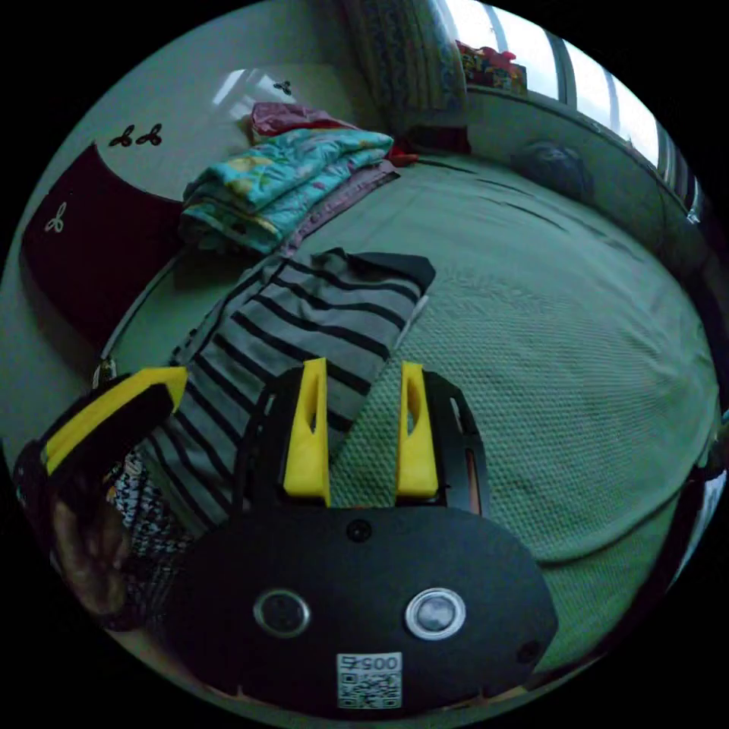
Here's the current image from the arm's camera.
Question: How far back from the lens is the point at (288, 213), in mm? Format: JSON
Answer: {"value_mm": 273}

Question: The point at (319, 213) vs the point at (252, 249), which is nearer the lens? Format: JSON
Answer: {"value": "point at (252, 249)"}

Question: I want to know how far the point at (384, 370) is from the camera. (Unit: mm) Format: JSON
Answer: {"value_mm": 186}

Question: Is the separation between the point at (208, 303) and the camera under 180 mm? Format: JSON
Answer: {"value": false}

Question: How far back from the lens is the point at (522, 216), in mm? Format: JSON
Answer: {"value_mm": 315}

